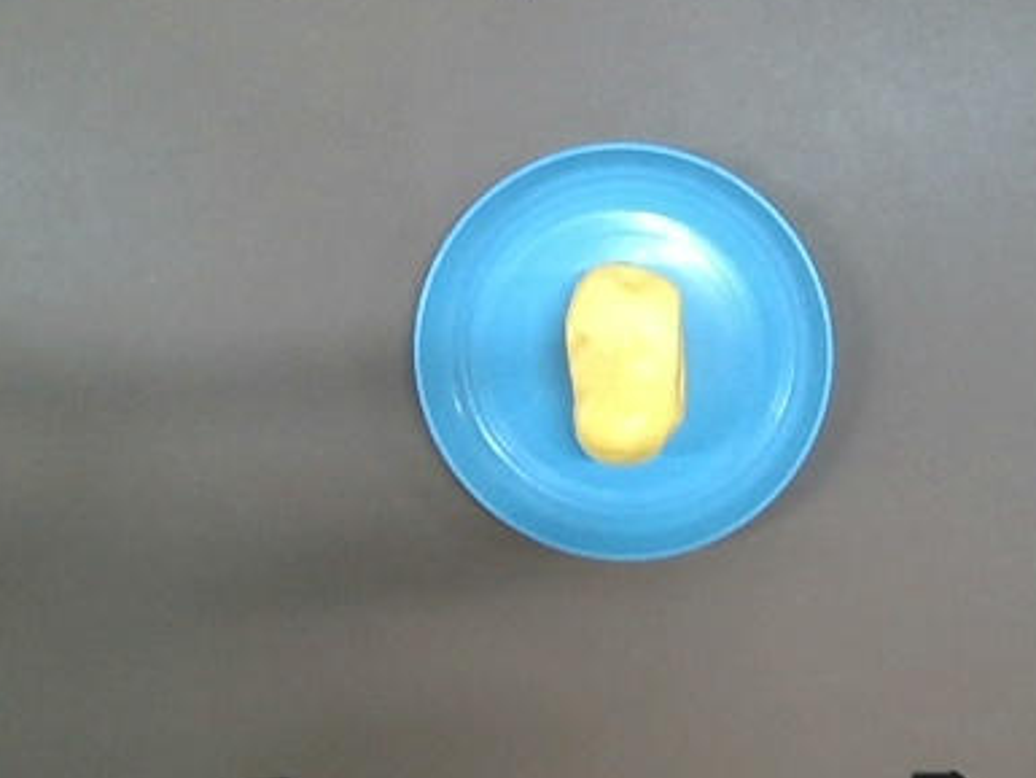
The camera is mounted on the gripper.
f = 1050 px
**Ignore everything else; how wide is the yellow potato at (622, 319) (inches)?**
2.0 inches

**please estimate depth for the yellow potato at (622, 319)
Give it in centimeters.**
46.1 centimeters

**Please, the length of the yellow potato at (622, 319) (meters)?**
0.090 meters

